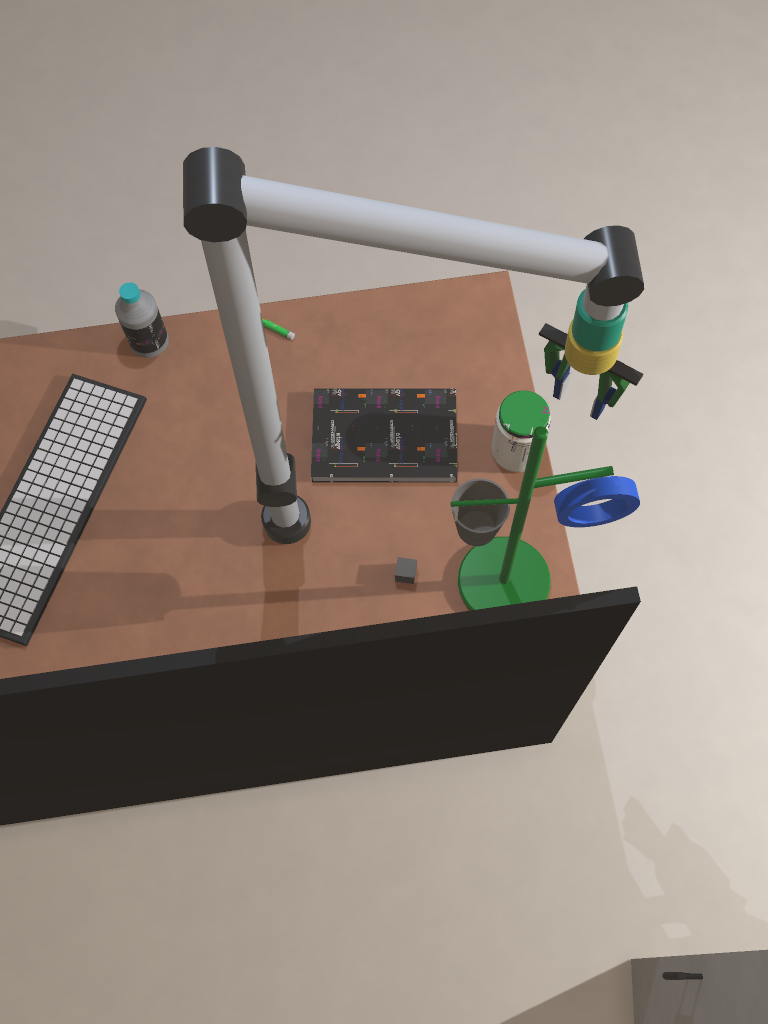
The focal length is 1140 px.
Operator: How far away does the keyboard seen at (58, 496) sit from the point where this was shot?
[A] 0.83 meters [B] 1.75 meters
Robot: B
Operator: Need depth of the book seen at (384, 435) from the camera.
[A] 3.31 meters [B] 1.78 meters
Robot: B
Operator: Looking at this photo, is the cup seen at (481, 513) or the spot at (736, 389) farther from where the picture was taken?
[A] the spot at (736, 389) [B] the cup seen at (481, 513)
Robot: A
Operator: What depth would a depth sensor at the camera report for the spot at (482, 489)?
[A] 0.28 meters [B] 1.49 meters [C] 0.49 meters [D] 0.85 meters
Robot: B
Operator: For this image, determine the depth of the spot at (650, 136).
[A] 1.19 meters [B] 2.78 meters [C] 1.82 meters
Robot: B
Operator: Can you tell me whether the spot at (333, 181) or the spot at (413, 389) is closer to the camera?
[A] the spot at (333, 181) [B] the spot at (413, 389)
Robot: B
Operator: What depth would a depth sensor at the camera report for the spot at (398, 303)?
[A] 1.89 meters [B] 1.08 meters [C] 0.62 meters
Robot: A
